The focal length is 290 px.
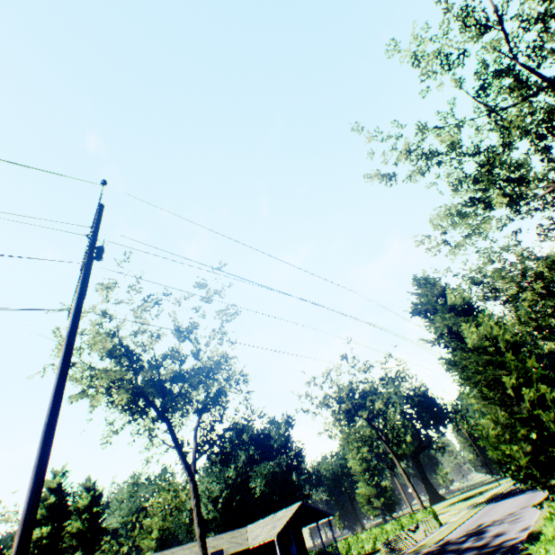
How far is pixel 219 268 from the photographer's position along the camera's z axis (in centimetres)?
2259

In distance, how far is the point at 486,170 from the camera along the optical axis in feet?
56.9

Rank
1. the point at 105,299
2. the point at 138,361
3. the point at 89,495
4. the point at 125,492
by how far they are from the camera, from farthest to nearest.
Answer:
1. the point at 125,492
2. the point at 89,495
3. the point at 138,361
4. the point at 105,299

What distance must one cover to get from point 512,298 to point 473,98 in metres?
34.4

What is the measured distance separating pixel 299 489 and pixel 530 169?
5583 cm

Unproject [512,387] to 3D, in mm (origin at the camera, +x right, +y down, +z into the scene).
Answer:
(14047, 6598, 17429)

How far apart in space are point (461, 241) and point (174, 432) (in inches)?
1025

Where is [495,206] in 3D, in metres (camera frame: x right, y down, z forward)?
(12.77, -4.17, 17.05)

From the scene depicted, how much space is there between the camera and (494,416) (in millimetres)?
16921

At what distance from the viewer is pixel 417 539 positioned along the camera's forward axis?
29539 millimetres

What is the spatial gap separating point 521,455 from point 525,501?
21094mm

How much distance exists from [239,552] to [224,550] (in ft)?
7.15

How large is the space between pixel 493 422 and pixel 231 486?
159ft

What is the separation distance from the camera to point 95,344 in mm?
20812

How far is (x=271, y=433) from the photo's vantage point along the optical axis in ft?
201

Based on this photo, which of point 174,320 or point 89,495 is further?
point 89,495

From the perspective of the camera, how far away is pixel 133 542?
7752cm

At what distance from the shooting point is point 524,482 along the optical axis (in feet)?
53.5

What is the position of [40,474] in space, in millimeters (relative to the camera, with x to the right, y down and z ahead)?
(-3236, 2692, 3906)

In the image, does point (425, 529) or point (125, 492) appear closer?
point (425, 529)

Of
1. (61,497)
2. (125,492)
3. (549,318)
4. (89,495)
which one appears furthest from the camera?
(125,492)

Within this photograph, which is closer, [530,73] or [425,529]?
[530,73]

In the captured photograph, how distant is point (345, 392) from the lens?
42791 millimetres
